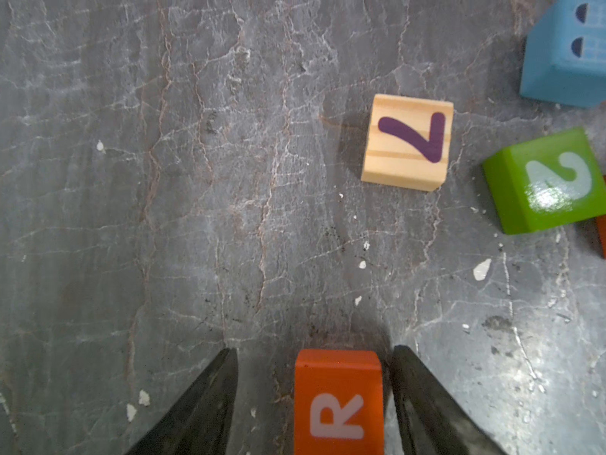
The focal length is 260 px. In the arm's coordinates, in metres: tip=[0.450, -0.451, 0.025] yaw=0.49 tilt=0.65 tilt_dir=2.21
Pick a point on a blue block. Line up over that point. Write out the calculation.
Blue block: at (584, 42)
Where the gripper would land: (314, 364)
Offset right in the picture ≈ 0.097 m
Offset up in the picture ≈ 0.106 m
Picture right, in the arm's axes = (cos(yaw), sin(yaw)) = (cos(0.49), sin(0.49)) = (0.882, 0.471)
Picture up, in the arm's axes = (-sin(yaw), cos(yaw)) = (-0.471, 0.882)
Move = offset right * picture right + offset up * picture up = 0.097 * (0.882, 0.471) + 0.106 * (-0.471, 0.882) = (0.036, 0.139) m
Target = tip + move = (0.450, -0.451) + (0.036, 0.139) = (0.486, -0.312) m
Distance to move = sqrt(0.036^2 + 0.139^2) = 0.144 m
Lined up to begin with (within 0.02 m)? 0.144 >= 0.02, so no
